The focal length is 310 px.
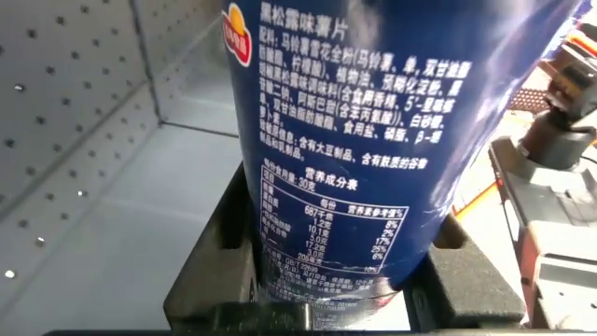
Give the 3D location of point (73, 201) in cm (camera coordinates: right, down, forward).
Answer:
(-18.3, 2.4, 24.7)

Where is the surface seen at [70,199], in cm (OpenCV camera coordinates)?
(-18.3, 2.3, 24.5)

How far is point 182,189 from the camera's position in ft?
1.001

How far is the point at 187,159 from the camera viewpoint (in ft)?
1.098

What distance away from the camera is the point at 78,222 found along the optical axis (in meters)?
0.257

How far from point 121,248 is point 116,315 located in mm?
56

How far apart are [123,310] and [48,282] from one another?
0.192 ft

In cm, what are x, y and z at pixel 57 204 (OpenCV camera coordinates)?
(-18.4, 2.6, 23.2)

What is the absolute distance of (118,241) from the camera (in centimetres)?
25.3

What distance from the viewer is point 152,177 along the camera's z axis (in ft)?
1.012

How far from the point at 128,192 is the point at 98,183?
26mm

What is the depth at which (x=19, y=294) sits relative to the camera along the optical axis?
207 mm

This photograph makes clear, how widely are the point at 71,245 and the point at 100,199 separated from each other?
49 millimetres

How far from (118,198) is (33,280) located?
8.8 centimetres

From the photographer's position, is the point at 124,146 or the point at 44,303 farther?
the point at 124,146

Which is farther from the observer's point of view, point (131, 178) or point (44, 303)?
point (131, 178)

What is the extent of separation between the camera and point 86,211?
26.3 centimetres

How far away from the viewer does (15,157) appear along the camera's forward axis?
0.195 m

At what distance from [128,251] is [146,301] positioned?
1.93 inches

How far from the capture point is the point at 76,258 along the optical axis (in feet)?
0.771
